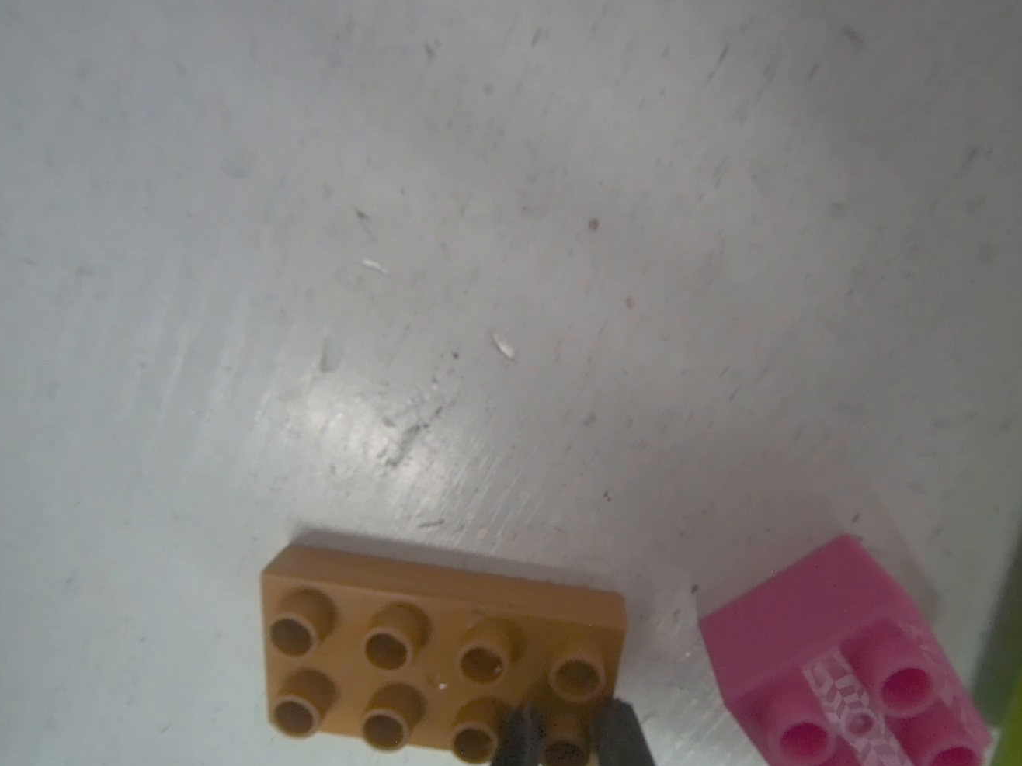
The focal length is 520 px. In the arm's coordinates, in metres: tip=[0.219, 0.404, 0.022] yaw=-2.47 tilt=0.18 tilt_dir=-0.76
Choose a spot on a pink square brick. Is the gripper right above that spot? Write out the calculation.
Pink square brick: at (839, 686)
Spot straight below the gripper: (544, 721)
Offset right in the image ≈ 0.044 m
Offset up in the image ≈ 0.017 m
Image right, in the arm's axes = (cos(yaw), sin(yaw)) = (cos(-2.47), sin(-2.47)) = (-0.783, -0.622)
Image up, in the arm's axes = (-sin(yaw), cos(yaw)) = (0.622, -0.783)
Move = offset right × image right + offset up × image up = 0.044 × (-0.783, -0.622) + 0.017 × (0.622, -0.783) = (-0.024, -0.041) m
New position = tip + move = (0.219, 0.404) + (-0.024, -0.041) = (0.195, 0.363) m
Length of the move = √((-0.024)² + (-0.041)²) = 0.048 m
Lined up (within 0.02 m)? 0.048 ≥ 0.02, so no
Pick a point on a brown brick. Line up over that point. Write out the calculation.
Brown brick: at (428, 662)
Spot straight below the gripper: (544, 721)
Offset right in the image ≈ -0.020 m
Offset up in the image ≈ 0.012 m
Image right, in the arm's axes = (cos(yaw), sin(yaw)) = (cos(-2.47), sin(-2.47)) = (-0.783, -0.622)
Image up, in the arm's axes = (-sin(yaw), cos(yaw)) = (0.622, -0.783)
Move = offset right × image right + offset up × image up = -0.020 × (-0.783, -0.622) + 0.012 × (0.622, -0.783) = (0.023, 0.003) m
New position = tip + move = (0.219, 0.404) + (0.023, 0.003) = (0.242, 0.407) m
Length of the move = √(0.023² + 0.003²) = 0.023 m
Lined up before moving (within 0.02 m)? 0.023 ≥ 0.02, so no
